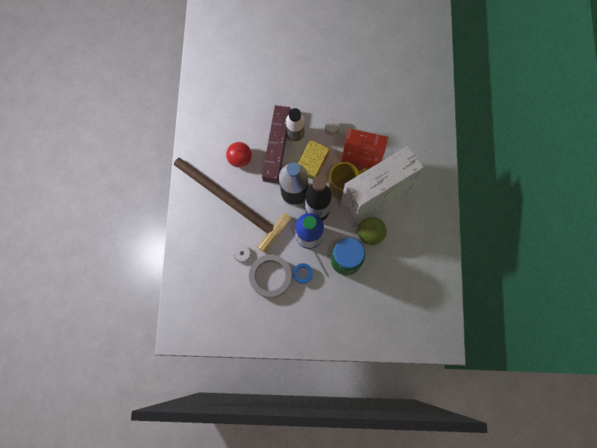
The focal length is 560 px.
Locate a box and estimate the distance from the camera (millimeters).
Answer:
[363,148], 1284 millimeters

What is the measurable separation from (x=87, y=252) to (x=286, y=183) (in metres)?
1.143

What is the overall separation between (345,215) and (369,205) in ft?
0.469

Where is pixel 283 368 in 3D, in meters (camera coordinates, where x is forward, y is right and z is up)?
(1.992, -0.052, -0.518)

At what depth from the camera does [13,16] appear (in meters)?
2.357

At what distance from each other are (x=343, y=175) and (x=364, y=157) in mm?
115

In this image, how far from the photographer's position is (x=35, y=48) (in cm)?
231.8

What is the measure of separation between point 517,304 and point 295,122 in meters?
0.685

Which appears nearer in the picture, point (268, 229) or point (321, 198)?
point (321, 198)

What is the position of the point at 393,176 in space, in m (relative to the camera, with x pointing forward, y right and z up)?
(1.226, 0.210, 0.105)

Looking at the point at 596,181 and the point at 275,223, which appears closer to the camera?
the point at 596,181

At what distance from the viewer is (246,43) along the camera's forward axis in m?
1.538

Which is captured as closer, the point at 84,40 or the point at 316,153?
the point at 316,153

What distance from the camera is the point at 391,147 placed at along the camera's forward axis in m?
1.458

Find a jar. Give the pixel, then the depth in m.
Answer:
[348, 256], 1.284 m

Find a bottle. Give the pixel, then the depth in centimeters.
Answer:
(295, 126), 136.7 centimeters

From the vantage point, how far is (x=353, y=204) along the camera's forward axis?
126.3 centimetres

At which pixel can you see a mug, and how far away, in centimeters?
[342, 177], 143.6 centimeters

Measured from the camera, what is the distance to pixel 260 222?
138.7 centimetres

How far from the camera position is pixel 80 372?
199.7 centimetres

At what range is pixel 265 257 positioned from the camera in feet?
4.482
